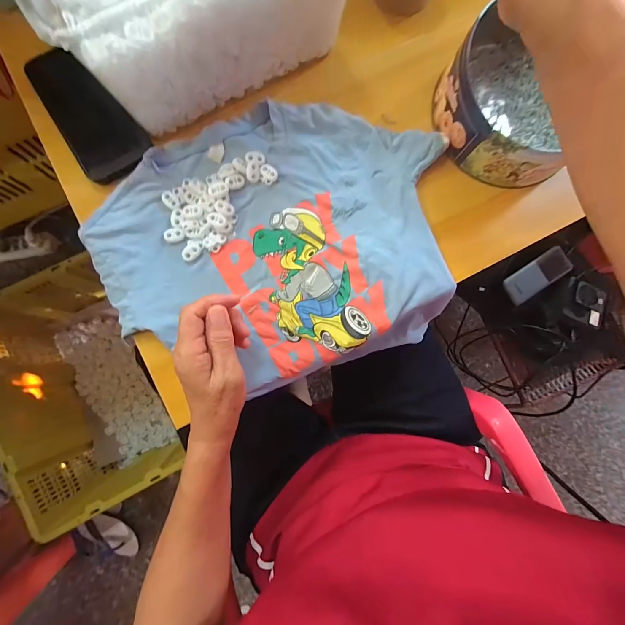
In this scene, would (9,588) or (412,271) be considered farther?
(9,588)

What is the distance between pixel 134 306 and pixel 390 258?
0.937 feet

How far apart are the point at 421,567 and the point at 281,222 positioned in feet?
1.094

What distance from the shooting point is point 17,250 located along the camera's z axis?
833 mm

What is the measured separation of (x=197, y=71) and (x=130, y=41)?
69 millimetres

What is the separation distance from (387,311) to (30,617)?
3.670 ft

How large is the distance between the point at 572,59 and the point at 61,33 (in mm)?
347

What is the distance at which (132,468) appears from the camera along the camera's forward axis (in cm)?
78.6

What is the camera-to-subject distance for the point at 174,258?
341 millimetres

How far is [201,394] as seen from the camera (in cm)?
26.2

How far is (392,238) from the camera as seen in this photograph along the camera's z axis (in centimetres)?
35.5

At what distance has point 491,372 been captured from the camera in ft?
2.901

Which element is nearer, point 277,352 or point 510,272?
point 277,352

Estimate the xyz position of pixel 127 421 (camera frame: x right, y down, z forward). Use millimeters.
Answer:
(-486, 286, 804)

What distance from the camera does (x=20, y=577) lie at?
65.8 cm

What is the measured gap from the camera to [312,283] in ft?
1.149

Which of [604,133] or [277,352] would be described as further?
[277,352]

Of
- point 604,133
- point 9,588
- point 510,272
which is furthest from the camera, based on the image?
point 9,588

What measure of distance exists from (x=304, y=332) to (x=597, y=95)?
0.295 m

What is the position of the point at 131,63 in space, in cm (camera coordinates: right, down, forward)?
(-15.4, -21.2, 26.0)

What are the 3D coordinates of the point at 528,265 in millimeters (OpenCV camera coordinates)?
(379, -83, 535)

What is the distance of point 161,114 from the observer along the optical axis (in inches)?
12.99

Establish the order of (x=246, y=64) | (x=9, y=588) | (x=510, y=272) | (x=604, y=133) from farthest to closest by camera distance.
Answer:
1. (x=9, y=588)
2. (x=510, y=272)
3. (x=246, y=64)
4. (x=604, y=133)
